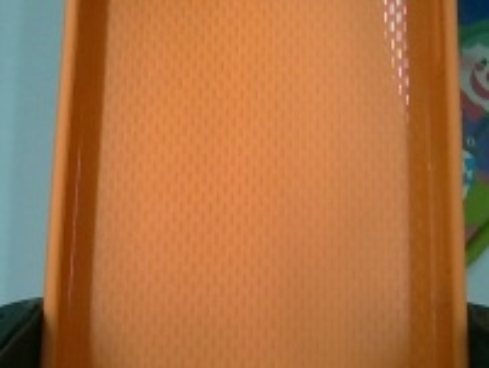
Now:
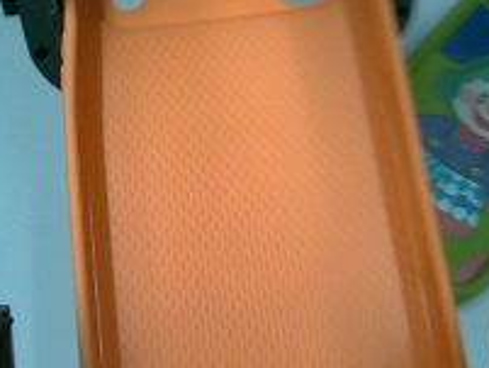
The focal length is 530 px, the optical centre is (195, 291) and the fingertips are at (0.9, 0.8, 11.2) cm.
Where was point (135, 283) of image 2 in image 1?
[115, 268]
